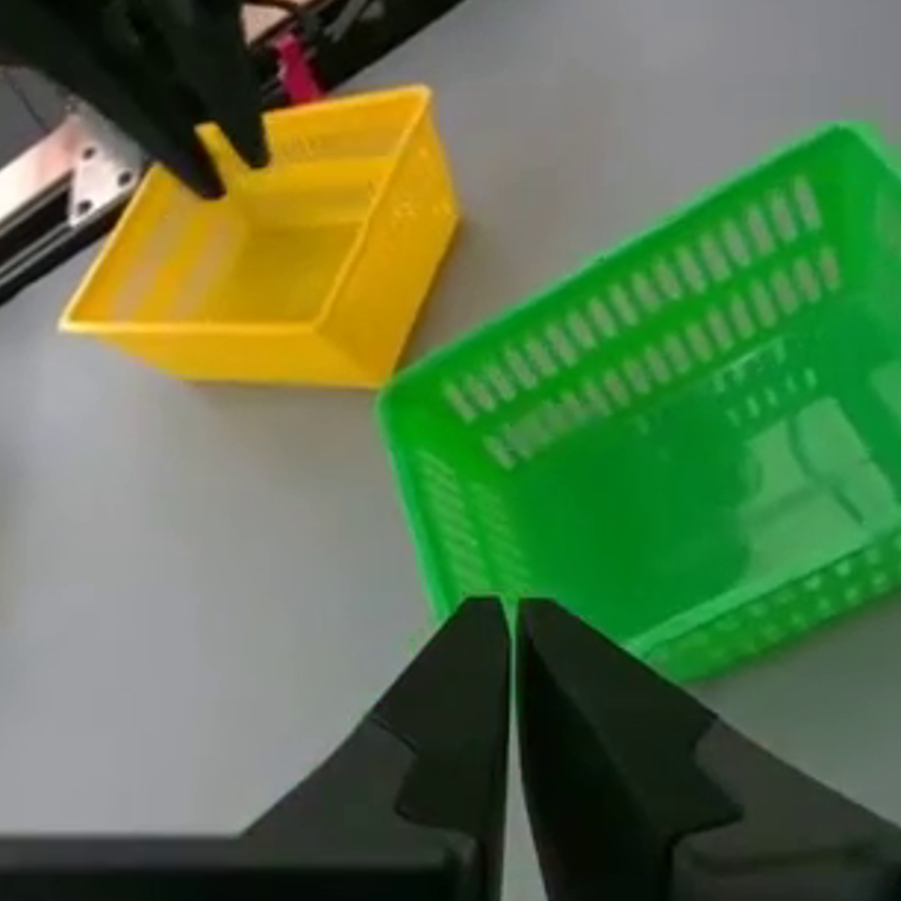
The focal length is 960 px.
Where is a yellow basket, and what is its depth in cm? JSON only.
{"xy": [260, 284], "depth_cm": 43.8}
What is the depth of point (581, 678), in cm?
8.2
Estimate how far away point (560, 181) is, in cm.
37.3
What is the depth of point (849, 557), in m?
0.193
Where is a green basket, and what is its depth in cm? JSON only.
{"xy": [784, 407], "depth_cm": 26.4}
